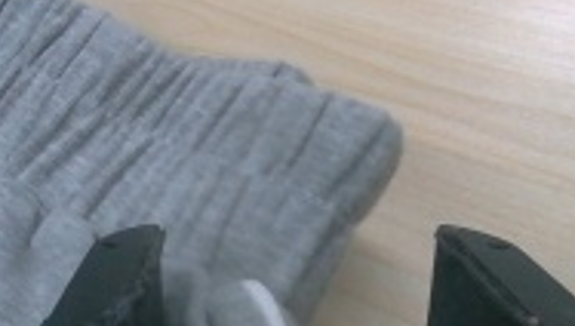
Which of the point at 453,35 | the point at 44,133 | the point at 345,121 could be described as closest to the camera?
the point at 345,121

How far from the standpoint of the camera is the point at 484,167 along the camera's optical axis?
0.549 feet

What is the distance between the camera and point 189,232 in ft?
0.351

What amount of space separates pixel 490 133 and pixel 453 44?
0.107 feet

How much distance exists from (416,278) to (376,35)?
0.257 ft

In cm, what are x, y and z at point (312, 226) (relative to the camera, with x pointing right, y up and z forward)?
(0.4, -1.0, 10.3)

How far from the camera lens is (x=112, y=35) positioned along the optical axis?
0.152 m

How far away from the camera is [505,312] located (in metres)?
0.077

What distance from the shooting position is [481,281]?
0.278 feet

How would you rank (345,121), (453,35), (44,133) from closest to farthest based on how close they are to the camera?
(345,121)
(44,133)
(453,35)

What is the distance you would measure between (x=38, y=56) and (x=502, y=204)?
0.373 feet

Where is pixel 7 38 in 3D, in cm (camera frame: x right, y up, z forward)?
(-6.7, 3.0, 15.9)

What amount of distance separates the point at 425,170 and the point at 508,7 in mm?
61

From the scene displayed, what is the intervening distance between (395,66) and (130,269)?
0.125m

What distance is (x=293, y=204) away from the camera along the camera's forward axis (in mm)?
105

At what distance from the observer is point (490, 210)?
160 mm

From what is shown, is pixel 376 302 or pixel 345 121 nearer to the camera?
pixel 345 121

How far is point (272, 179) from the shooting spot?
11.0 cm

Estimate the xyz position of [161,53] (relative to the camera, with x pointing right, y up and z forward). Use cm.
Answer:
(-2.8, 2.3, 14.6)

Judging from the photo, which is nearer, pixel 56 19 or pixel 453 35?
pixel 56 19

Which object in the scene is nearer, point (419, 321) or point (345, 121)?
point (345, 121)

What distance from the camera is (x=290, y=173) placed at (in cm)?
11.0

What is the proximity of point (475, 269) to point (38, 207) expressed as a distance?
0.086 metres
